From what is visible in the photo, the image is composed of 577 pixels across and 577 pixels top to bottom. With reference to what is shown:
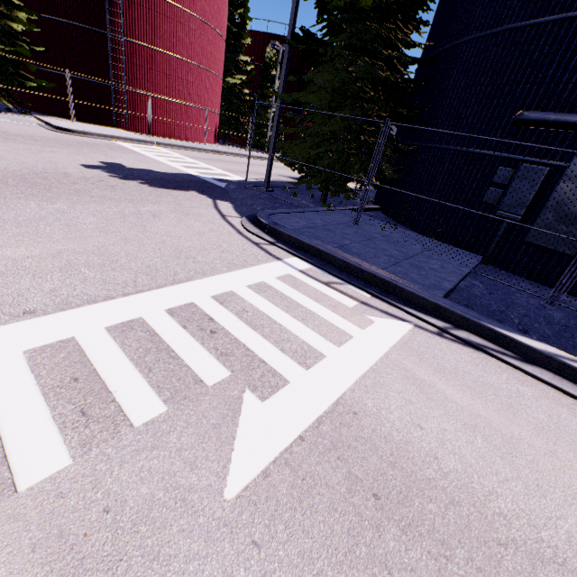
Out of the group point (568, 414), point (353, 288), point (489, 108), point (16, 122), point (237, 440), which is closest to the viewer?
point (237, 440)

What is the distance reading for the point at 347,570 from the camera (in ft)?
5.92

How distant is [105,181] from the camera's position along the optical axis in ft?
28.9

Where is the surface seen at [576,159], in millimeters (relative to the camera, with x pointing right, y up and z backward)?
(6927, 3111, -6938)

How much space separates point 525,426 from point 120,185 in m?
10.7

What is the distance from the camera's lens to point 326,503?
2119 millimetres

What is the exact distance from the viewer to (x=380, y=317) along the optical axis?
4.76 metres

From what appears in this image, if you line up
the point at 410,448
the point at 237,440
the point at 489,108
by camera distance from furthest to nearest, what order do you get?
the point at 489,108, the point at 410,448, the point at 237,440

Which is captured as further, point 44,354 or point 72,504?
point 44,354

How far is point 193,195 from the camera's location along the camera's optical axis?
957cm

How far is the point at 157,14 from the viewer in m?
21.2

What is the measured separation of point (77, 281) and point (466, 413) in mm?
5141

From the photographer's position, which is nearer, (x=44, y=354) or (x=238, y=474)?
(x=238, y=474)

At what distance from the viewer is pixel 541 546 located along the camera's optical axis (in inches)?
84.8

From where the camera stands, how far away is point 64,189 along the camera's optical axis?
7.33 metres

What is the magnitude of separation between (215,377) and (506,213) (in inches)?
360

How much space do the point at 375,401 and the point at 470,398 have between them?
4.26 ft

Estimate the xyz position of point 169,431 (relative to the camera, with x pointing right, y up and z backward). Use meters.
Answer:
(-0.98, -1.17, -2.36)

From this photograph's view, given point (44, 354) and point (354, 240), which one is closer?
point (44, 354)

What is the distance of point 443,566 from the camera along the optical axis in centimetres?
192

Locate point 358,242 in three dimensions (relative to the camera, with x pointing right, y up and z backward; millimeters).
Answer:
(1818, 1185, -7508)

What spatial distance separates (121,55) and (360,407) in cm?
2905

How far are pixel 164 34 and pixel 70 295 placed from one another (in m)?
27.6
